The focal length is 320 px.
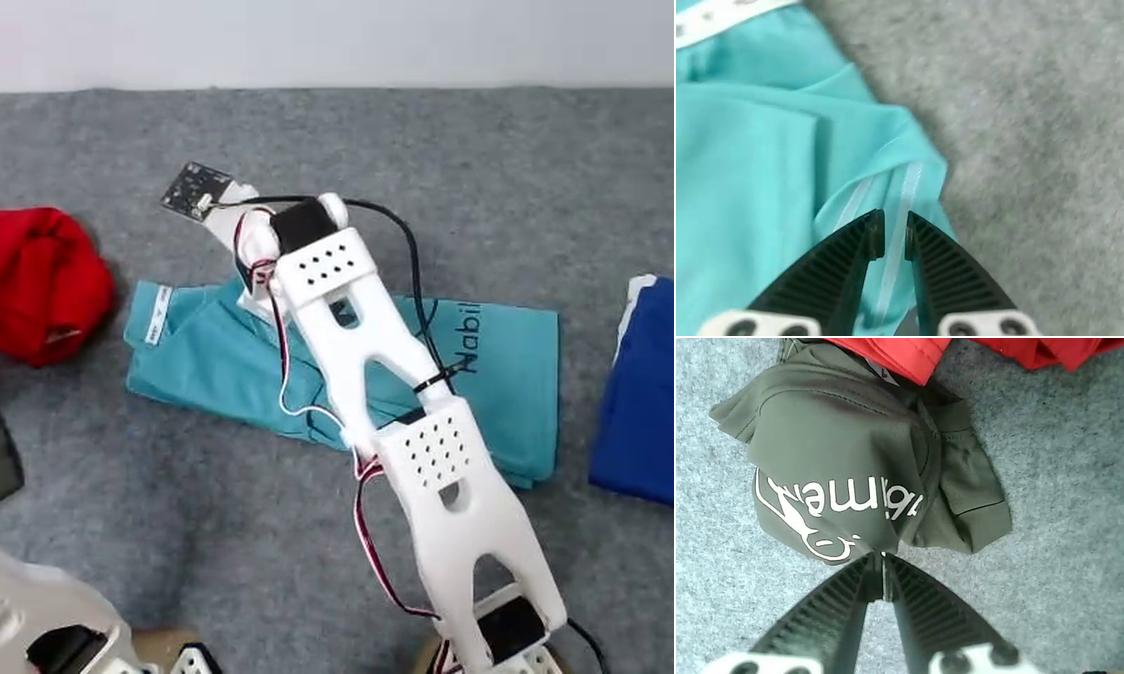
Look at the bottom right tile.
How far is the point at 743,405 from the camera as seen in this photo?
0.624ft

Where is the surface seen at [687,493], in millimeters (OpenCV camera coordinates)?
(-159, -10, 239)

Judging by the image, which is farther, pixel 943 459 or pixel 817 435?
pixel 943 459

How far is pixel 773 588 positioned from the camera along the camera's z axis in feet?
0.831

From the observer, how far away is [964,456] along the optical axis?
0.653ft

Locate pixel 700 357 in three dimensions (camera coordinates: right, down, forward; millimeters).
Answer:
(-132, -100, 209)

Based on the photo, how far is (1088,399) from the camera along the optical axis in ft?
0.620

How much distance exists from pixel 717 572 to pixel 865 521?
0.616ft

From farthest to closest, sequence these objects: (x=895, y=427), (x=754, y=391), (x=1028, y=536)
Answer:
(x=1028, y=536), (x=754, y=391), (x=895, y=427)

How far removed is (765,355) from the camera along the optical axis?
204 millimetres

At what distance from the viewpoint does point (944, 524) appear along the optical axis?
20.1 cm

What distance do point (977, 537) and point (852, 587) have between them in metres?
0.128

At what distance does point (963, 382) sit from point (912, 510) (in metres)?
0.092

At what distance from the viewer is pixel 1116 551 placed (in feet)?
0.696

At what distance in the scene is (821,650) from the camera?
3.00 inches

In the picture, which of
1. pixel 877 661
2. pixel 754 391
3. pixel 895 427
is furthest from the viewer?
pixel 877 661

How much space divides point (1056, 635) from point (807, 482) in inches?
8.27

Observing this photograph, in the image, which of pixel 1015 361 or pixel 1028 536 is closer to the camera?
pixel 1015 361

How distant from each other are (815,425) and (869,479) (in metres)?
0.035

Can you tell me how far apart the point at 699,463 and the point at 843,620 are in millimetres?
204

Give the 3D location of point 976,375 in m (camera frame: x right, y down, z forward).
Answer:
(0.047, -0.080, 0.192)

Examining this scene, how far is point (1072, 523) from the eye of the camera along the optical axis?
211mm

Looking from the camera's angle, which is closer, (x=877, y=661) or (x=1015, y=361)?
(x=1015, y=361)
